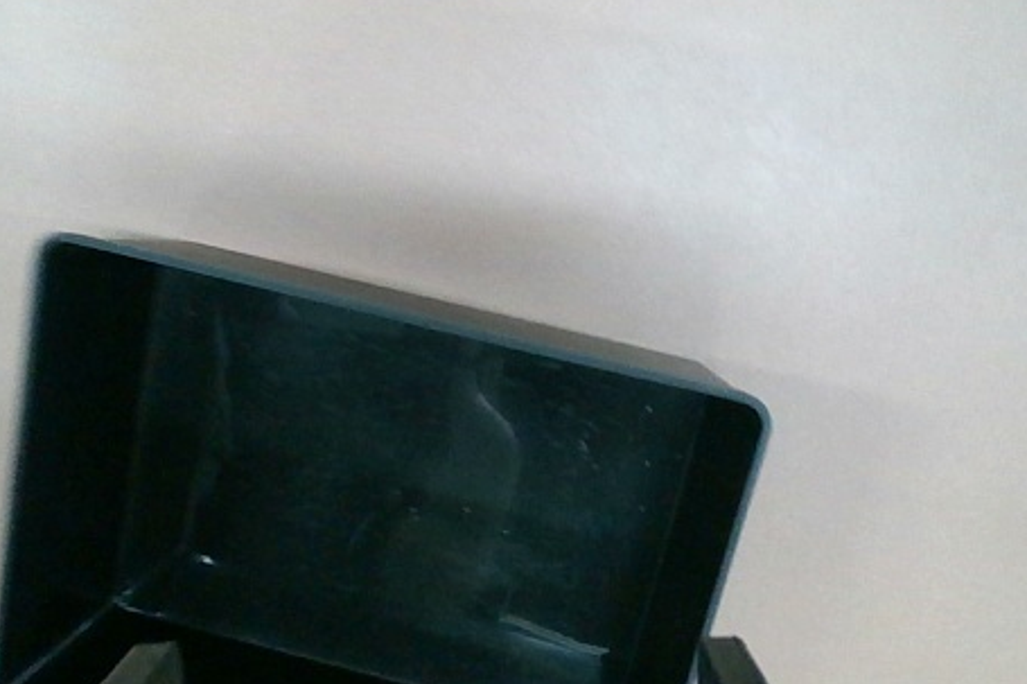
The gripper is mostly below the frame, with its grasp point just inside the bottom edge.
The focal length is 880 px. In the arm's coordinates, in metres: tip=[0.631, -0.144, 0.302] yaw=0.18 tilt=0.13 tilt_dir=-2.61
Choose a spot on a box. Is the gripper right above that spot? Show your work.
Box: at (427, 533)
Where the gripper would land: (540, 364)
Gap right in the picture ≈ -0.060 m
Gap up in the picture ≈ -0.092 m
Picture right, in the arm's axes = (cos(yaw), sin(yaw)) = (cos(0.18), sin(0.18)) = (0.984, 0.179)
Picture up, in the arm's axes = (-sin(yaw), cos(yaw)) = (-0.179, 0.984)
Move = gap right × picture right + gap up × picture up = -0.060 × (0.984, 0.179) + (-0.092) × (-0.179, 0.984) = (-0.043, -0.101) m
Target = tip + move = (0.631, -0.144) + (-0.043, -0.101) = (0.588, -0.245) m
Length of the move = √((-0.043)² + (-0.101)²) = 0.110 m
Lined up (within 0.02 m)? 0.110 ≥ 0.02, so no
